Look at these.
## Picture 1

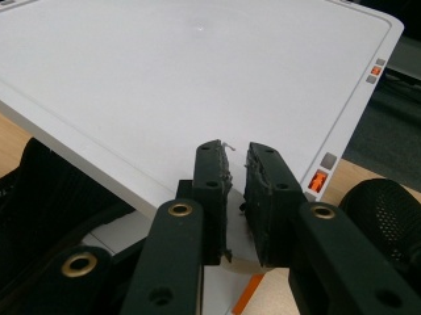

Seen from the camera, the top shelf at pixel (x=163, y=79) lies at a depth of 0.161 meters.
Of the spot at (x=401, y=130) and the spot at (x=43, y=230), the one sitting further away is the spot at (x=401, y=130).
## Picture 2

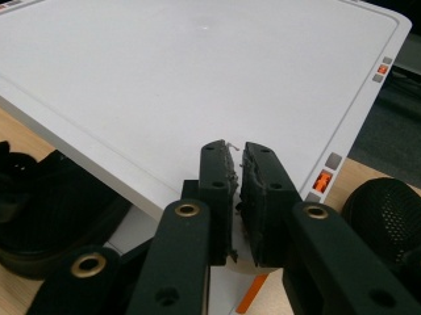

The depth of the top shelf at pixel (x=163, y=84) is 0.156 meters.
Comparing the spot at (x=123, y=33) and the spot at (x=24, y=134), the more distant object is the spot at (x=24, y=134).
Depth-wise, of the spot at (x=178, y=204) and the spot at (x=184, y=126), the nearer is the spot at (x=178, y=204).
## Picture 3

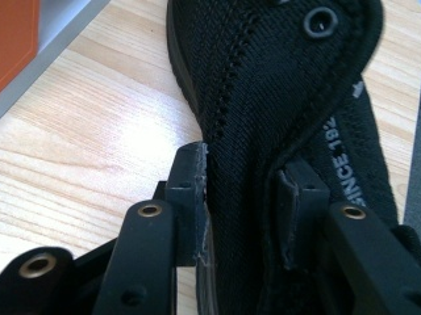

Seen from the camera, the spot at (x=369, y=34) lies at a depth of 0.093 meters.
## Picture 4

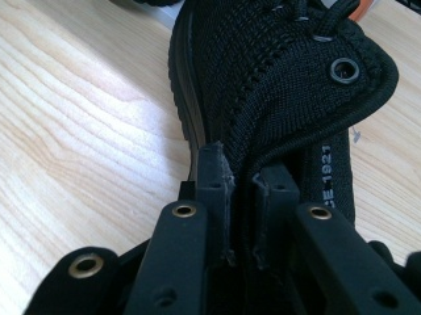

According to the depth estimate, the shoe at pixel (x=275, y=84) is 0.094 meters from the camera.
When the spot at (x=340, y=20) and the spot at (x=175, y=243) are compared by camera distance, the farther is the spot at (x=340, y=20).
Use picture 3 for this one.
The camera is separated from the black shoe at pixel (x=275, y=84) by 0.090 meters.
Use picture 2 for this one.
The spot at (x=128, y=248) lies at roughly 0.260 meters from the camera.
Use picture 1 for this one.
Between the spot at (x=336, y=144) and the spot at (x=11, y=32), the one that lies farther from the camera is the spot at (x=11, y=32).
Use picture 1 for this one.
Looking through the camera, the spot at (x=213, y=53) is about 0.184 meters away.
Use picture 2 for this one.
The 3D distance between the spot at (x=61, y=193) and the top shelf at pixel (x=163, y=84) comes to 0.115 meters.
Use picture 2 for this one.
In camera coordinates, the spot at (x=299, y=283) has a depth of 0.070 meters.
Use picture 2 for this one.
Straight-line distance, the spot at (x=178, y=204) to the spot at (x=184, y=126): 0.070 meters.
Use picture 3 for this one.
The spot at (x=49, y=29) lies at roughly 0.168 meters from the camera.
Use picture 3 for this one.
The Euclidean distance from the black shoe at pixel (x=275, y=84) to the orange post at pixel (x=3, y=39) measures 0.132 meters.
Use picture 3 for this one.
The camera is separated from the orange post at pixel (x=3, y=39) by 0.136 meters.
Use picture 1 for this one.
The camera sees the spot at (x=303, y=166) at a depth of 0.112 meters.
